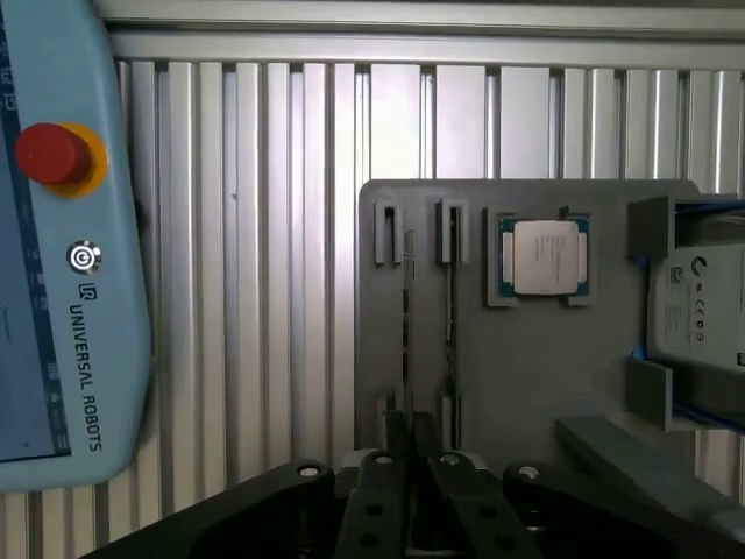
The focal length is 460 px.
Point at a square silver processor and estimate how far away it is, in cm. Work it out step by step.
Location: (544, 253)
Opposite edges: (502, 257), (587, 257)
Span in the image = 587 − 502 = 85 px
Physical span ≈ 5.0 cm
Depth = focal length × physical span / span in the image = 460 × 5.0 / 85 = 27.1 cm
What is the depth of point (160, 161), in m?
0.275
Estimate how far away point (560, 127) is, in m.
0.282
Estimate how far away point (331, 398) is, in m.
0.281
